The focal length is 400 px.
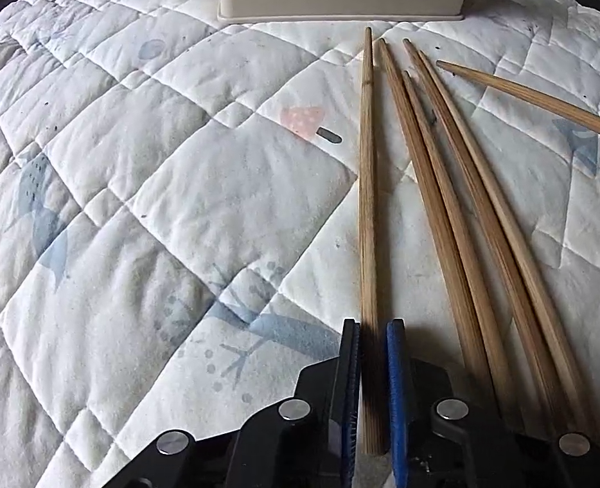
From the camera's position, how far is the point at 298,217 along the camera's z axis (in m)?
0.153

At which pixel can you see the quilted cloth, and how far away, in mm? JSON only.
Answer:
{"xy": [146, 175], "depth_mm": 166}

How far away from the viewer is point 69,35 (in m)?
0.253

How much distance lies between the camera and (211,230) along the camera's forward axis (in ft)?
0.492

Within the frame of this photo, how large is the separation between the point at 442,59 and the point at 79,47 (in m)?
0.262

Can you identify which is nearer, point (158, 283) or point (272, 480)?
point (272, 480)

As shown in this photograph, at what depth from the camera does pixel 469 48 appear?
0.766ft

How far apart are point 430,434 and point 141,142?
0.563 ft

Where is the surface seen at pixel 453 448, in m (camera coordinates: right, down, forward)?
(0.030, 0.043, 0.070)

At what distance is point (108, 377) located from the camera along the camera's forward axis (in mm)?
119

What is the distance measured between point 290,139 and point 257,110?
28mm

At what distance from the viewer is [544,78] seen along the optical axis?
0.725 feet

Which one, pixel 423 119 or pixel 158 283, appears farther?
pixel 423 119

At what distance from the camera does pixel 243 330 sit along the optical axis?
5.06 inches

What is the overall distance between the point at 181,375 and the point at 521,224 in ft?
0.481

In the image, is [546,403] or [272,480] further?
[546,403]

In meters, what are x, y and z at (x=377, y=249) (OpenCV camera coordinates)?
(0.028, 0.002, 0.144)

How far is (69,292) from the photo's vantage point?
0.444ft
